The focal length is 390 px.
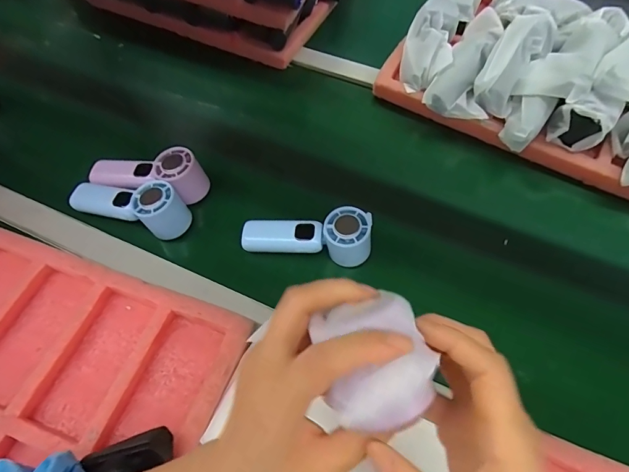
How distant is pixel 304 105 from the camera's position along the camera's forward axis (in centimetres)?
84.7

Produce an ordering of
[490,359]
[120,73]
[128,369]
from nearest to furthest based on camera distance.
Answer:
[490,359] < [128,369] < [120,73]

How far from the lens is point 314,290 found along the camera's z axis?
0.714ft

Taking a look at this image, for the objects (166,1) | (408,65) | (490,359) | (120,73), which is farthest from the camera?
(120,73)

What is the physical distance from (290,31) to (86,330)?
0.53 m

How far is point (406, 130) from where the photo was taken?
0.86m

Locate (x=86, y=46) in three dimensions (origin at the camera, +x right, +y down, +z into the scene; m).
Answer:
(-0.556, -0.463, 0.942)

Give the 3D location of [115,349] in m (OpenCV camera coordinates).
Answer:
(-0.209, 0.119, 0.406)

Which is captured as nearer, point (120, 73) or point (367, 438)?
point (367, 438)

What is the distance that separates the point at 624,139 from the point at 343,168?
53.2 centimetres

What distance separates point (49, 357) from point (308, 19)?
2.107 ft

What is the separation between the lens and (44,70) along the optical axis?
1070 millimetres

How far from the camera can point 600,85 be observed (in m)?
0.51

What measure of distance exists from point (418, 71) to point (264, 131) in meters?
0.39

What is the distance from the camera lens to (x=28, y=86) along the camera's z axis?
3.522 feet

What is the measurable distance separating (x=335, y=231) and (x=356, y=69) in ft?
1.31

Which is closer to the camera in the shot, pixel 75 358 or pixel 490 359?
pixel 490 359

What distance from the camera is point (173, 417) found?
35.7 centimetres

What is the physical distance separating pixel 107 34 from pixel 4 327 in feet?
2.11

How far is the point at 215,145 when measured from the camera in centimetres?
89.6

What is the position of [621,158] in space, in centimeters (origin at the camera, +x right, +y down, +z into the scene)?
(41.6, -10.5, 52.5)

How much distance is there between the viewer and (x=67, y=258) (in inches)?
17.55

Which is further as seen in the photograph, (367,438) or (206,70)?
(206,70)
